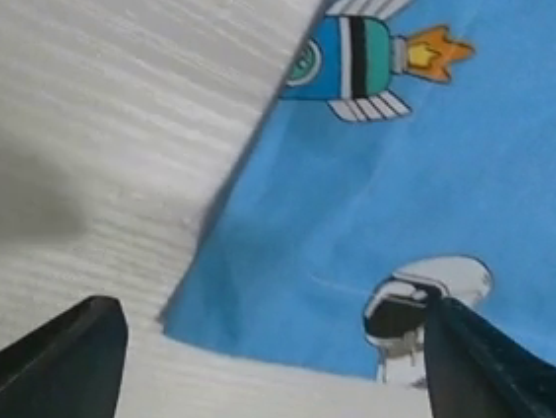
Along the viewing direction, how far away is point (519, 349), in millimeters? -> 108 millimeters
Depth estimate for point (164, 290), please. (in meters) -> 0.173 meters
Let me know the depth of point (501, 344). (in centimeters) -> 11.3 centimeters
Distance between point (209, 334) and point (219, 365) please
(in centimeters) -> 1.1 centimeters
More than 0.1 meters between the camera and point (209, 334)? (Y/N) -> Y
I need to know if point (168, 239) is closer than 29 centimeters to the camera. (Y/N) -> Y
